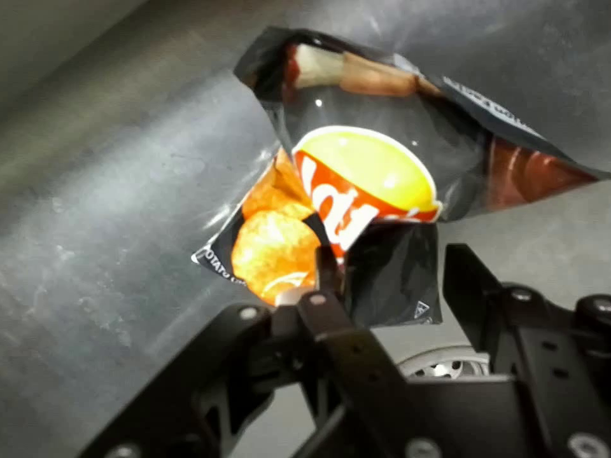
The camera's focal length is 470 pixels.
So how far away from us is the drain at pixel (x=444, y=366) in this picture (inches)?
10.9 inches, roughly.
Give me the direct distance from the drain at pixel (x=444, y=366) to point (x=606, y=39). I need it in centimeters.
It comes to 18.5 centimeters.
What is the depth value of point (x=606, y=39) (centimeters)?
Point (x=606, y=39) sits about 19.5 centimeters away.
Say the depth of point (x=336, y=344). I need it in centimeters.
It's 9.9 centimeters away.
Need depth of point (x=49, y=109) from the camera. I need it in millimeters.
Depth: 211 millimeters.
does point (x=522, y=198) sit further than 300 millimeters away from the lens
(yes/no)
No
